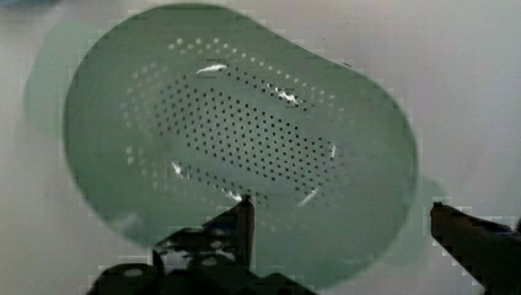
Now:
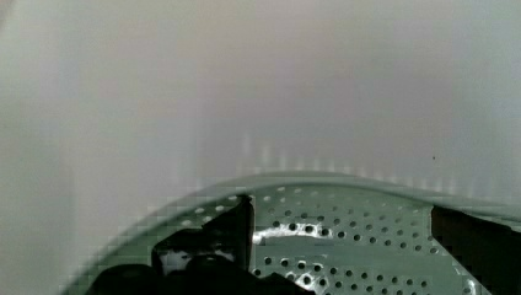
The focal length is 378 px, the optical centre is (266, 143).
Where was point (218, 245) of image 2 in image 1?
on the gripper
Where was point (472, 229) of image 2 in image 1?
on the gripper
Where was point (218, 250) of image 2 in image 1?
on the gripper
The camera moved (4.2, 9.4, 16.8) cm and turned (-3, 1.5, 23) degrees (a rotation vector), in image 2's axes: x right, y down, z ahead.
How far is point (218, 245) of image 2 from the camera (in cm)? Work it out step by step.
Match in image 1: it moves with the camera, so can't triangulate
Depth by eye ~ 11.6 cm
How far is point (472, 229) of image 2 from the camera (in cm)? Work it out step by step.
Match in image 1: it moves with the camera, so can't triangulate
Depth by eye ~ 14.0 cm
